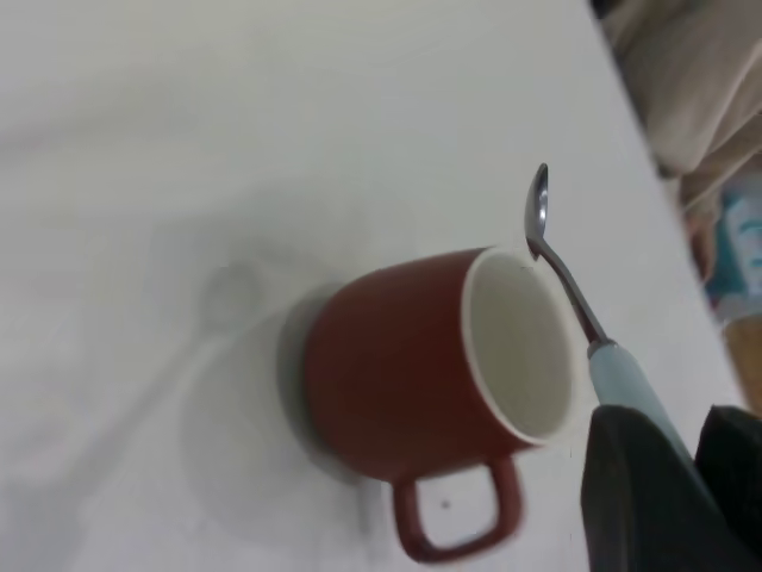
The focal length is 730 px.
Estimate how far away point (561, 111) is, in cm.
59.4
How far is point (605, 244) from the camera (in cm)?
59.5
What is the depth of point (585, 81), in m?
0.65
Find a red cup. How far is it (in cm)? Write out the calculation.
Pixel: (437, 368)
Edge pixels: (410, 262), (484, 548)
Apparent size = √((484 − 410)² + (548 − 262)²) = 295 px
Actual size ≈ 11.1 cm
Distance = focal length × actual size / apparent size = 730 × 11.1 / 295 = 27.5 cm
